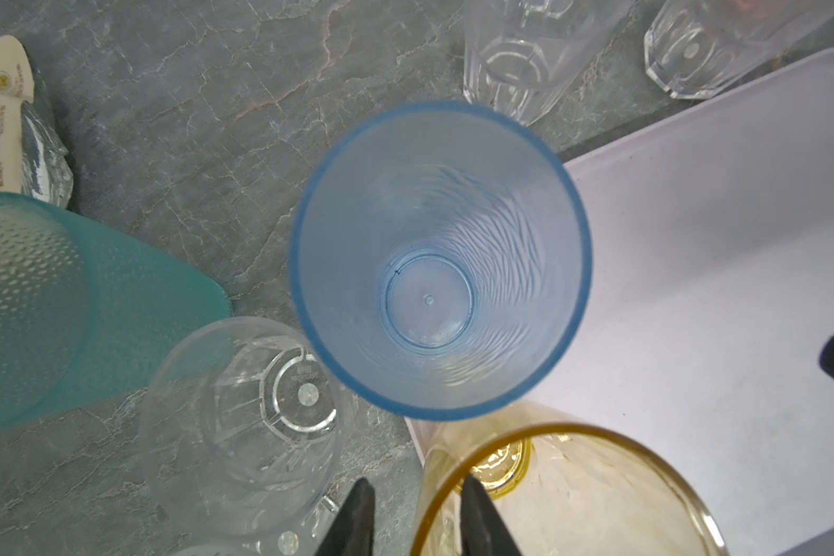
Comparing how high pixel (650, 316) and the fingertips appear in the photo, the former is higher.
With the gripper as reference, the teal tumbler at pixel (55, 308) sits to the left.
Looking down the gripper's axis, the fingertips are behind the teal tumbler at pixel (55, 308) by 0.053 m.
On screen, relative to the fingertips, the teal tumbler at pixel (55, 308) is higher.
